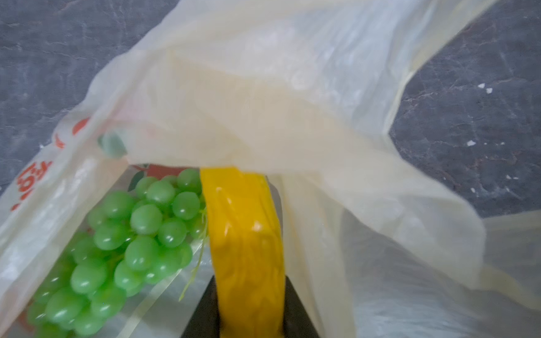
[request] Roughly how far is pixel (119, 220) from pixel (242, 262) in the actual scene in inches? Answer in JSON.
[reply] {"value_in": 4.0}
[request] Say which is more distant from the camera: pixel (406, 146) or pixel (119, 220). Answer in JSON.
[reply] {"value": "pixel (406, 146)"}
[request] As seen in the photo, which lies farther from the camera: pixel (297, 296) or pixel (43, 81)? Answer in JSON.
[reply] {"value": "pixel (43, 81)"}
